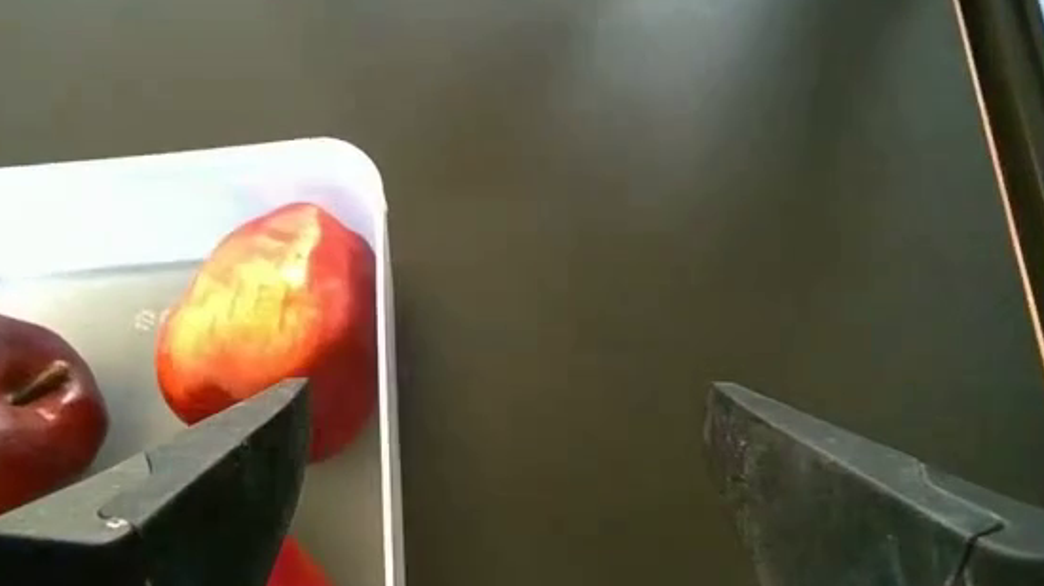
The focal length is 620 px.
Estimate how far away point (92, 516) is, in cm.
6.1
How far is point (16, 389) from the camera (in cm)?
17.5
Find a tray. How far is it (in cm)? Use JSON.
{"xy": [111, 249], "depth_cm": 21.7}
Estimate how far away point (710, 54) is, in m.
0.247
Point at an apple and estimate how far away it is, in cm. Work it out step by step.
Pixel: (270, 319)
Endpoints: (184, 294), (377, 351)
Size in the image = sqrt((377 - 184)^2 + (351 - 294)^2) = 201 px
Physical size: about 5.6 cm
Depth = focal length * physical size / size in the image = 620 * 5.6 / 201 = 17.3 cm
